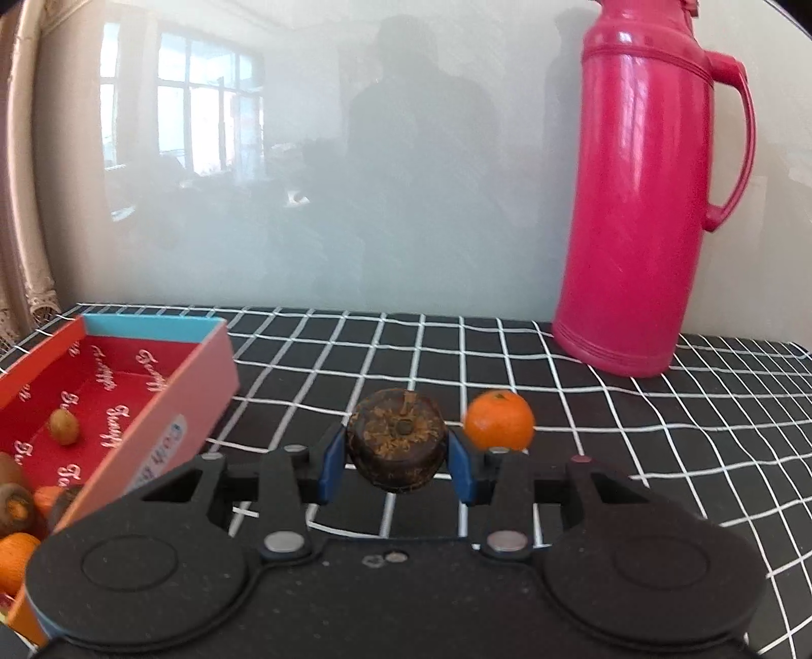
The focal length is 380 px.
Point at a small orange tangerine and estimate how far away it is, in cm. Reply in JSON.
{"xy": [500, 419], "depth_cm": 20.0}
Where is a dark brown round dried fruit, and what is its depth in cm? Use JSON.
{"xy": [397, 439], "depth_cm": 11.6}
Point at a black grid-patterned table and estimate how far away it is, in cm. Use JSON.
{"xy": [659, 431], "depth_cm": 22.4}
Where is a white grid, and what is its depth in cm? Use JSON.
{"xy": [582, 405], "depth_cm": 25.6}
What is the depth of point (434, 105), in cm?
32.0
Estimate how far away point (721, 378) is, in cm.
27.6
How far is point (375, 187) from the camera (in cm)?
36.8
